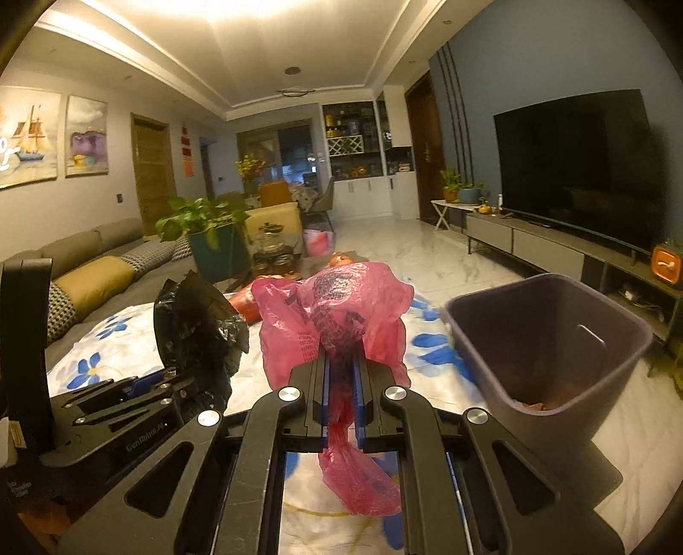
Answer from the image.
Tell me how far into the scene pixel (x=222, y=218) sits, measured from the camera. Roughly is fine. Roughly 66 centimeters.
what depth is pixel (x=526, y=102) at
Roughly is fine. 131 centimeters or so.
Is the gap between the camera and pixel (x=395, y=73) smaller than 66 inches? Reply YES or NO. NO.
